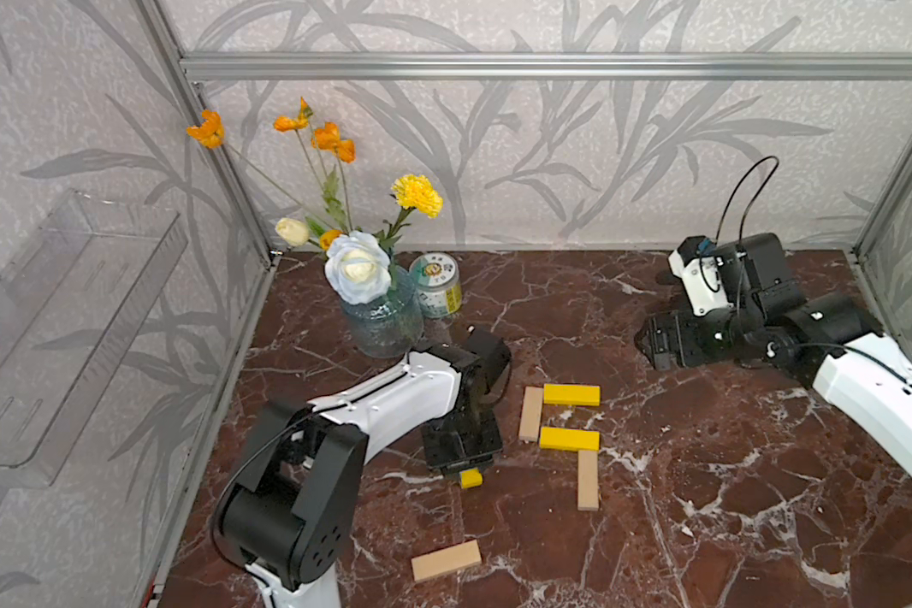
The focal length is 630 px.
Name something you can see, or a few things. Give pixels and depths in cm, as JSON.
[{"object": "blue glass vase", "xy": [376, 328], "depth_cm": 108.6}, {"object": "small printed tin can", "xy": [435, 277], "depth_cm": 107.6}, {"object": "artificial flower bouquet", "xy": [359, 269], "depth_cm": 75.6}]
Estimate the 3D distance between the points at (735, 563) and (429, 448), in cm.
44.4
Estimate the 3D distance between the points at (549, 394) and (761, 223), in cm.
57.1
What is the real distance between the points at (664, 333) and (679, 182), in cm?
52.9
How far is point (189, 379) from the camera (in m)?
1.028
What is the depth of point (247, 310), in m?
1.204
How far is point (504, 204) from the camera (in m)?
1.202
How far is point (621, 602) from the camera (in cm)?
82.5
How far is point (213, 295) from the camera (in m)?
1.105
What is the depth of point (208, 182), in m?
1.086
